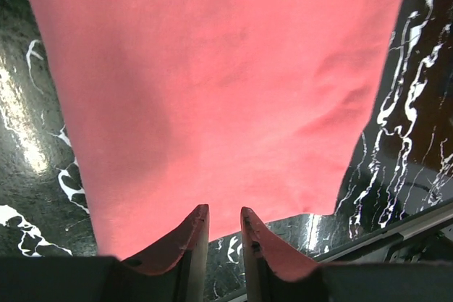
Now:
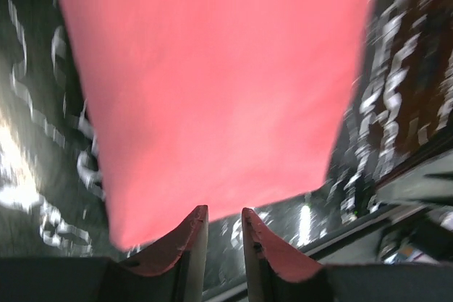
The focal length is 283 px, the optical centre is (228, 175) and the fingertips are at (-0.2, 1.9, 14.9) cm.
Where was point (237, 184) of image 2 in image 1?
[241, 200]
